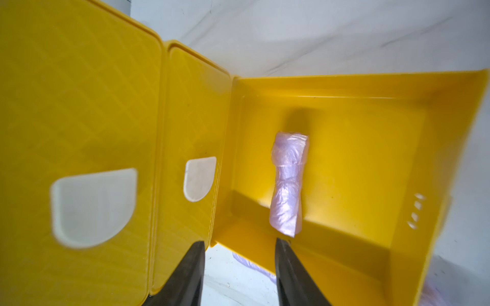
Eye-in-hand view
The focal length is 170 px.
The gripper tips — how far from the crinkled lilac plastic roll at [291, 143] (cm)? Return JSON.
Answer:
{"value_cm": 12.0}
